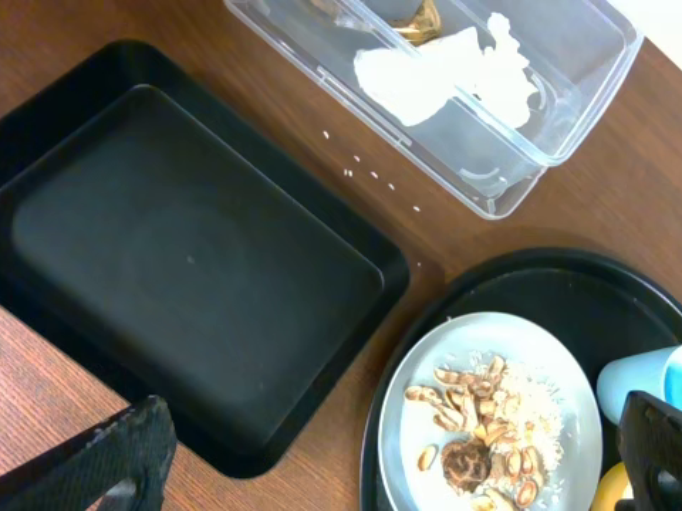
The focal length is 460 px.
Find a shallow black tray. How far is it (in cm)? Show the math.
Pixel: (141, 227)
Edge pixels: (3, 120), (338, 377)
Apparent span = sqrt((338 - 3)^2 + (377 - 120)^2) = 422 px
Actual span ≈ 27.4 cm
Depth = focal length * actual span / apparent span = 460 * 27.4 / 422 = 29.9 cm
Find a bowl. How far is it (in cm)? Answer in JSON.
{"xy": [479, 335], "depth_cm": 37.2}
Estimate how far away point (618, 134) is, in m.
0.49
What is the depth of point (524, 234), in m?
0.42
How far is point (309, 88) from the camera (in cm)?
39.7
